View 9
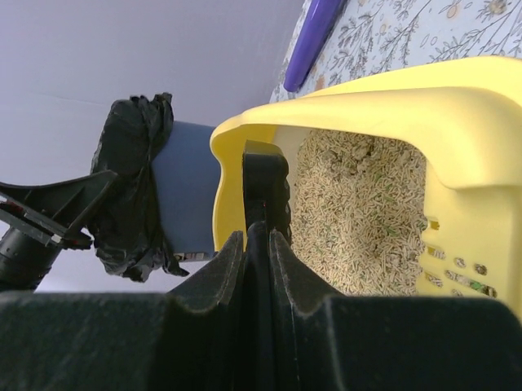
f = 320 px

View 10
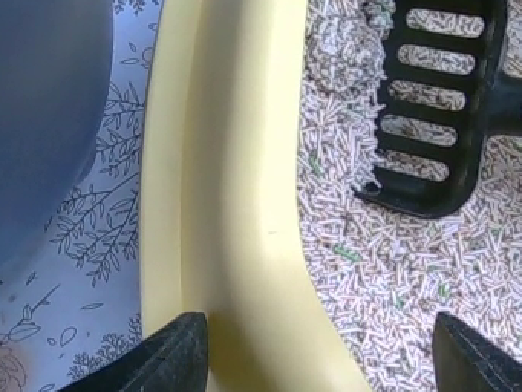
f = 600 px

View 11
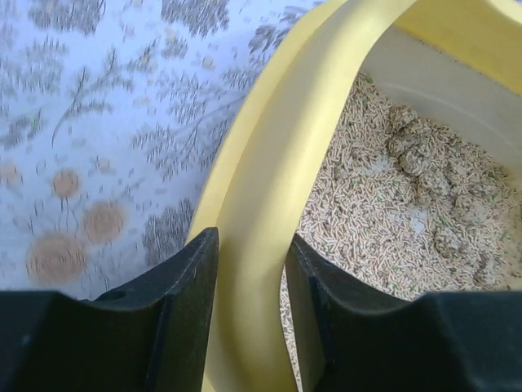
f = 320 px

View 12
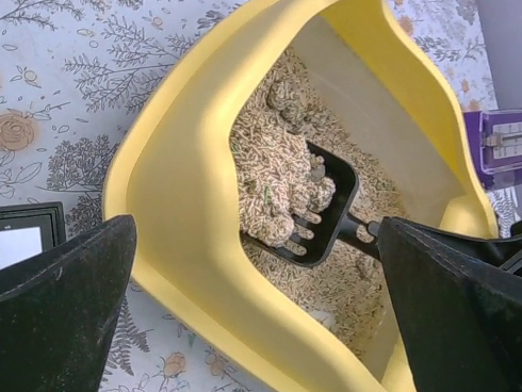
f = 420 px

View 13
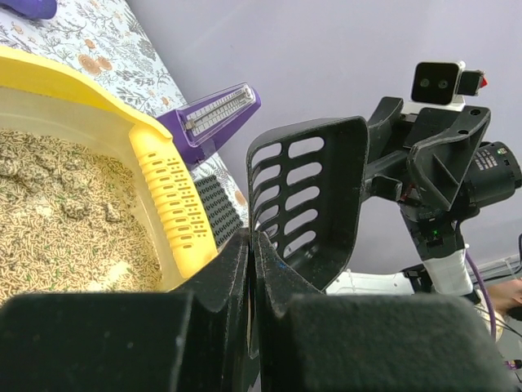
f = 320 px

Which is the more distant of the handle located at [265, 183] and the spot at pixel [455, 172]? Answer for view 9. The handle located at [265, 183]
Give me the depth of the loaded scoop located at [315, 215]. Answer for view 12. 0.348 m
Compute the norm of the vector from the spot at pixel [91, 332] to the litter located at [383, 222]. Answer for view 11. 0.273 m
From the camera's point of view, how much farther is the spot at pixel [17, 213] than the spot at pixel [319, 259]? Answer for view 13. 0.114 m
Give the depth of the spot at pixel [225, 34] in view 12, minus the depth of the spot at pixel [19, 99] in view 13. -0.049 m
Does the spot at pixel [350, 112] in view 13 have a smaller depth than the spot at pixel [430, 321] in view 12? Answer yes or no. No
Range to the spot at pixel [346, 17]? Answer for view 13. 0.665 m
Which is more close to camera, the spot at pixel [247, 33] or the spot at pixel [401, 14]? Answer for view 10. The spot at pixel [247, 33]
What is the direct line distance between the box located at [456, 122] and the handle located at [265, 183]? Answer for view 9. 0.098 m
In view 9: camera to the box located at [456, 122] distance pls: 0.114 m
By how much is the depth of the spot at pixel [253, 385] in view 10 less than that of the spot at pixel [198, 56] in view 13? 0.646 m
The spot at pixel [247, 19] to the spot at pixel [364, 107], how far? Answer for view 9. 0.513 m
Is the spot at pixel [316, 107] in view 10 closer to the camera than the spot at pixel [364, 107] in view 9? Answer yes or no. No
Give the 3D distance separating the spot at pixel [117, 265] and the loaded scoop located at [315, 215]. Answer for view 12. 0.232 m
